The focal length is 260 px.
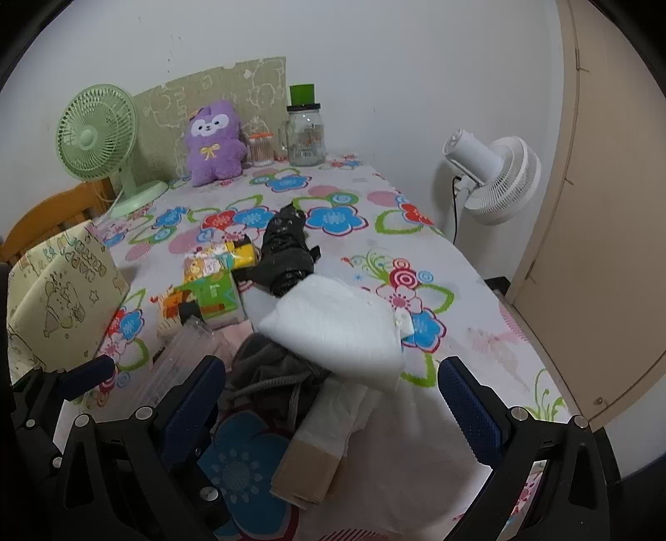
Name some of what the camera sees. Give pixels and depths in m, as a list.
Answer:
- flowered tablecloth (478,291): 0.212 m
- white folded cloth (337,328): 0.113 m
- grey garment (271,370): 0.126 m

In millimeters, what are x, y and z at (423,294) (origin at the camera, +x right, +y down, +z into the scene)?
(81, 8, 213)

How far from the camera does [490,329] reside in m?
0.179

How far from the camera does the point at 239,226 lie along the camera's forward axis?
0.317 meters

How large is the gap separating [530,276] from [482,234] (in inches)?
14.95

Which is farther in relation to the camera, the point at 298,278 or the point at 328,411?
the point at 298,278

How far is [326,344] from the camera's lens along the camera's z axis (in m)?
0.109

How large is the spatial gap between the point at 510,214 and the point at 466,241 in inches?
17.28

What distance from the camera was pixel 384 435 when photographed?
128mm

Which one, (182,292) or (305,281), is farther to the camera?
(182,292)

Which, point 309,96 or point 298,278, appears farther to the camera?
point 309,96

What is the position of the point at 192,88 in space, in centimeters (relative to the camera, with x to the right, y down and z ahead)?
(-34.3, -49.0, 42.4)

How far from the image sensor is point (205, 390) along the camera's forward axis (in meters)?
0.086

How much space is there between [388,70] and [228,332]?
2.327ft

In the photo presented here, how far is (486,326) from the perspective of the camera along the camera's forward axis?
0.596 feet

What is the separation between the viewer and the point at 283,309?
0.111m

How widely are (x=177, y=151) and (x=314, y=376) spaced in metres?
0.689

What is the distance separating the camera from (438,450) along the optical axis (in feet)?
0.383
